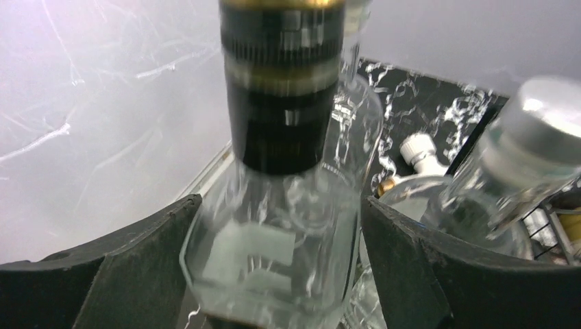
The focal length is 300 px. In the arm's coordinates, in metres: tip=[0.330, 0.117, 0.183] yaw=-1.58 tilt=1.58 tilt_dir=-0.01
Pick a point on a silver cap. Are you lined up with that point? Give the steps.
Silver cap: pixel (548, 116)
Spot straight below the gripper: (282, 302)
Error right in the image ≈ 0.088 m
Error up in the image ≈ -0.009 m (as if seen from straight overhead; perspective puts the point's pixel above the landing spot)
Image right, in the arm's axes = (cos(yaw), sin(yaw)) = (cos(-1.58), sin(-1.58)) = (-0.009, -1.000)
Image up, in the arm's axes = (-sin(yaw), cos(yaw)) = (1.000, -0.009)
Move = error right × image right + error up × image up = 0.088 × (-0.009, -1.000) + (-0.009) × (1.000, -0.009) = (-0.010, -0.088) m
Target = tip + move = (0.330, 0.117) + (-0.010, -0.088) = (0.320, 0.029) m
Length of the move = √((-0.010)² + (-0.088)²) = 0.089 m
Lined up (within 0.02 m)? 0.089 ≥ 0.02, so no
